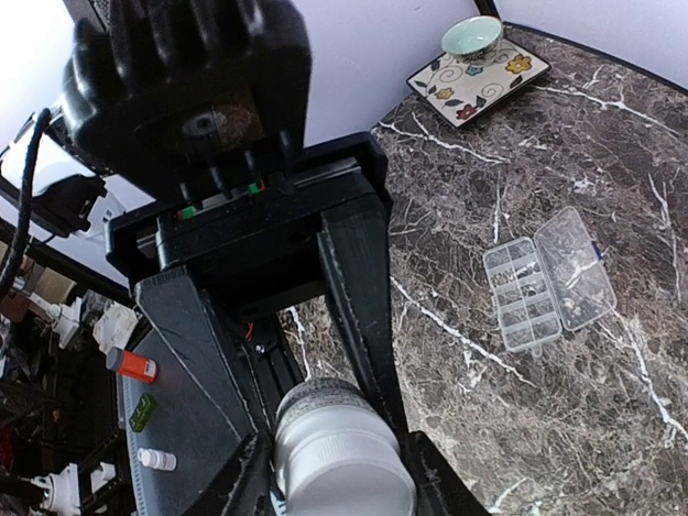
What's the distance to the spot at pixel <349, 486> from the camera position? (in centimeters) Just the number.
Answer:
6.5
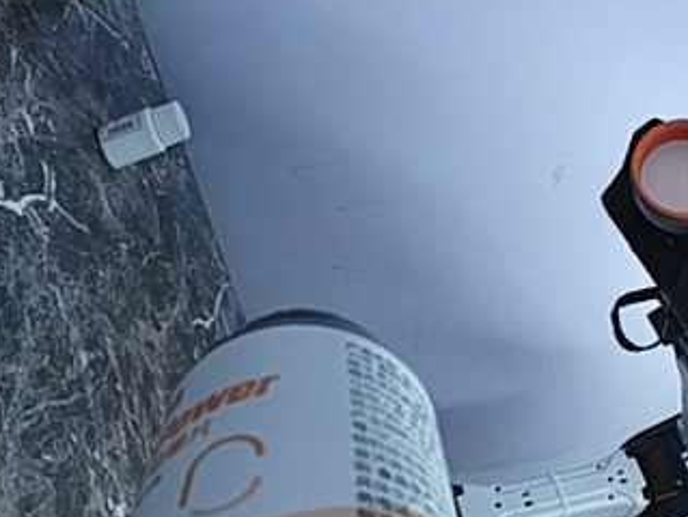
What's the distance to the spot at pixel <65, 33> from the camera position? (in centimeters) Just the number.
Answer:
49.5
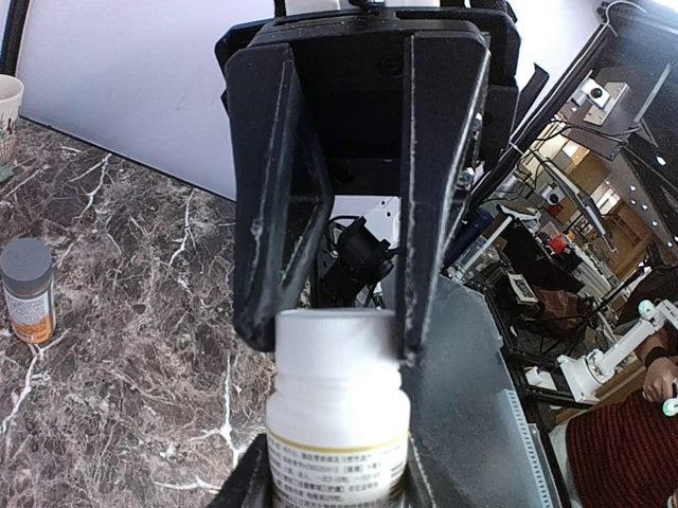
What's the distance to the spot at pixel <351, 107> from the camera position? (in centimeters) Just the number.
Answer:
11.3
